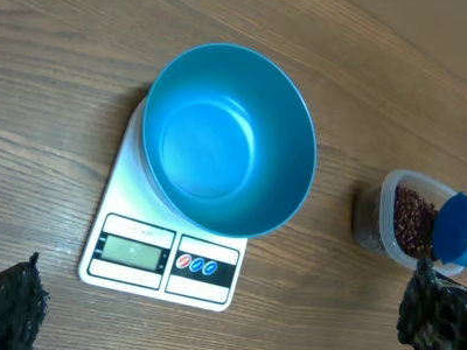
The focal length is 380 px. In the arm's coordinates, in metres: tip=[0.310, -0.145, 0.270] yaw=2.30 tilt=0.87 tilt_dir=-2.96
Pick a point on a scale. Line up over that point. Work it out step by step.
Scale: pixel (152, 257)
Where the gripper would land: (59, 257)
Error right in the image: about 0.077 m
Error up in the image: about 0.001 m
Image right, in the arm's axes = (cos(yaw), sin(yaw)) = (cos(2.30), sin(2.30)) = (-0.666, 0.746)
Image up, in the arm's axes = (-sin(yaw), cos(yaw)) = (-0.746, -0.666)
Move = error right * image right + error up * image up = 0.077 * (-0.666, 0.746) + 0.001 * (-0.746, -0.666) = (-0.052, 0.057) m
Target = tip + move = (0.310, -0.145) + (-0.052, 0.057) = (0.258, -0.088) m
Length of the move = sqrt((-0.052)^2 + 0.057^2) = 0.077 m
Already lined up (within 0.02 m)? 0.077 >= 0.02, so no
